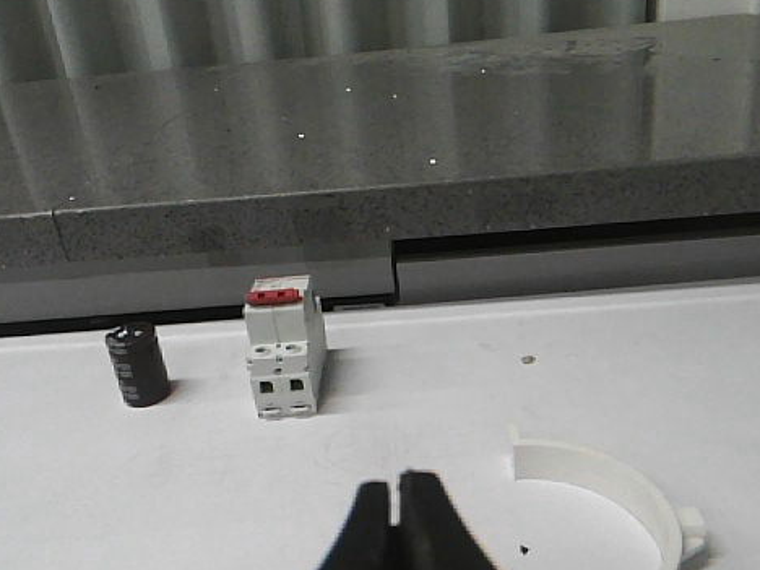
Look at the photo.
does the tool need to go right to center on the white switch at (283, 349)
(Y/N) N
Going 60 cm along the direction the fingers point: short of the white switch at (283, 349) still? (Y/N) N
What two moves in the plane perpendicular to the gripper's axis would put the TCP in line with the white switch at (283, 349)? 6.8 cm to the left / 10.7 cm down
